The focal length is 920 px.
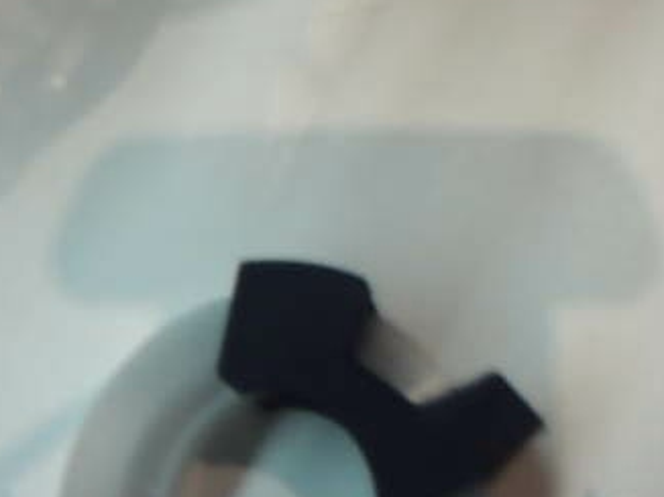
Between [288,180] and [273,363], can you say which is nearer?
[273,363]

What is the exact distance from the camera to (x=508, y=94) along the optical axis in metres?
0.136

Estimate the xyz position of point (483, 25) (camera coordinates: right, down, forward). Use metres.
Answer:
(0.023, -0.034, 0.140)

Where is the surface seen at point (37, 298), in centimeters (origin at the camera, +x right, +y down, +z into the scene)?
(-4.0, 0.7, 12.9)

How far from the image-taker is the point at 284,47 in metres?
0.141

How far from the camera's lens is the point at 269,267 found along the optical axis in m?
0.110

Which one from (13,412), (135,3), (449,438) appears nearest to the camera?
(449,438)

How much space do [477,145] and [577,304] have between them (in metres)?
0.027

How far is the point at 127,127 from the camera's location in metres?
0.137

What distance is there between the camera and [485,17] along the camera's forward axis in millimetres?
141

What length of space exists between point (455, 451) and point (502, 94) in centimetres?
5.7

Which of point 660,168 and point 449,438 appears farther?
point 660,168

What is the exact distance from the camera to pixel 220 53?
5.54 inches

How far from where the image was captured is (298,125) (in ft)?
0.446

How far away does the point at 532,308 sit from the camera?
4.93 inches

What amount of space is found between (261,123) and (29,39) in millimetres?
39

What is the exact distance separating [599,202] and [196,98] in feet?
0.200

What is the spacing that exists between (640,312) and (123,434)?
0.070 meters

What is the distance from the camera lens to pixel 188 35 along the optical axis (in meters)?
0.142

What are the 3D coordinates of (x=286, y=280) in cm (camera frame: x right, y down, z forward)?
(-0.5, 0.4, 11.0)

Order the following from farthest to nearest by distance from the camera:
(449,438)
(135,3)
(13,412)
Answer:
(135,3)
(13,412)
(449,438)

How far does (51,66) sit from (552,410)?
89mm
